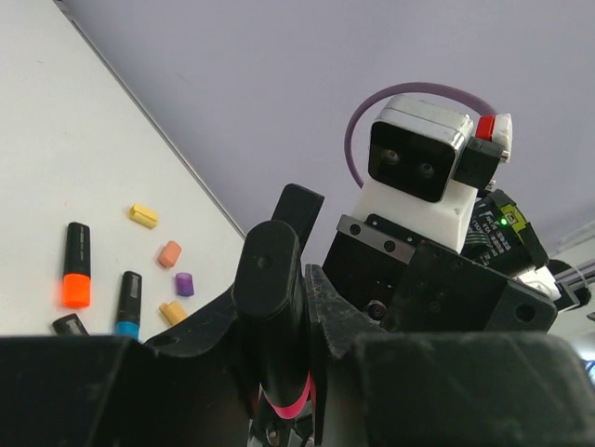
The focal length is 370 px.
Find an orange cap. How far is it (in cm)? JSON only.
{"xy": [77, 284], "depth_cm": 38.1}
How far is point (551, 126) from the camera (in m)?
0.650
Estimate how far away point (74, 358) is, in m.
0.033
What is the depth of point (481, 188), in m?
0.172
